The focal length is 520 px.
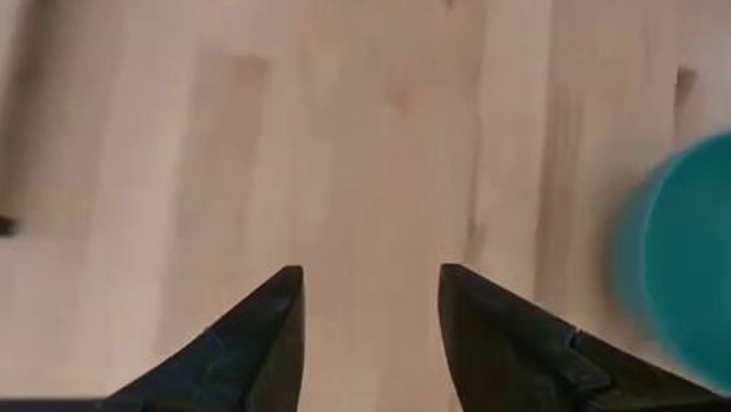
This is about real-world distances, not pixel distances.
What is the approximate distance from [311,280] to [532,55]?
0.212 meters

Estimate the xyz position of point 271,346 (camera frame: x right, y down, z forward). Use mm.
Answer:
(-12, 18, 68)

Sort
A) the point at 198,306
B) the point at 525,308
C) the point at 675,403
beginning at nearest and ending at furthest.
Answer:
1. the point at 675,403
2. the point at 525,308
3. the point at 198,306

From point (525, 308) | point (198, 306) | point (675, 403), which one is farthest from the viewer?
point (198, 306)

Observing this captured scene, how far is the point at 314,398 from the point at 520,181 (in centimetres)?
19.2

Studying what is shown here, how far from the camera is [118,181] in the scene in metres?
0.309

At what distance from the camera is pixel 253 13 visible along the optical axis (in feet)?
1.081

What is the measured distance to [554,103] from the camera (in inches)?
14.16

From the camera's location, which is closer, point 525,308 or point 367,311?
point 525,308

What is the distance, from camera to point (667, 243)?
1.187ft

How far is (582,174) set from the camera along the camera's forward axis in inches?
14.15

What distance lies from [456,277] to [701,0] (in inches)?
15.50

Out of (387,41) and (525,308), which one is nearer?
(525,308)

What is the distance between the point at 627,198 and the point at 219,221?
271 millimetres

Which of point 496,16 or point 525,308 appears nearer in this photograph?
point 525,308

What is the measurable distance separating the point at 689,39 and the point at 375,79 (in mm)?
229

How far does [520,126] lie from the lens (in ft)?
1.163

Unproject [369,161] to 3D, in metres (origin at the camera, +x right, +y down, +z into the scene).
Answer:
(0.002, -0.028, 0.336)

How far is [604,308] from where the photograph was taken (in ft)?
1.166

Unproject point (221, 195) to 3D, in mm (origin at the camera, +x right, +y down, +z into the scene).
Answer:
(-90, -7, 319)

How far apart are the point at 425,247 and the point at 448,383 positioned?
0.286 ft

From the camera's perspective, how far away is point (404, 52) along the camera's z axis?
34.5cm

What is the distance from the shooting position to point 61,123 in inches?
12.01
